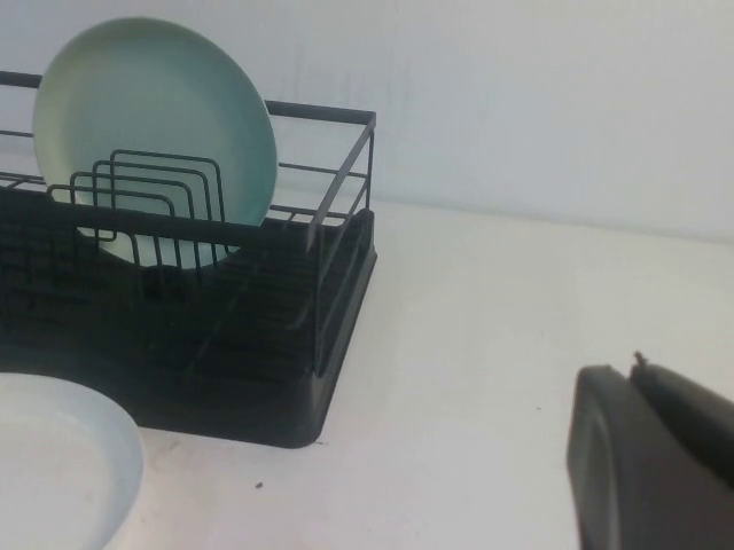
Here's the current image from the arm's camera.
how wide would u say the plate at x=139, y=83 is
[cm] 16.5 centimeters
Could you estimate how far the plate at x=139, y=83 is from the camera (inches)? 19.2 inches
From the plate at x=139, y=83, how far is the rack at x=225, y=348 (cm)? 20.9 centimeters
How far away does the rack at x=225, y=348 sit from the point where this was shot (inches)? 16.1 inches
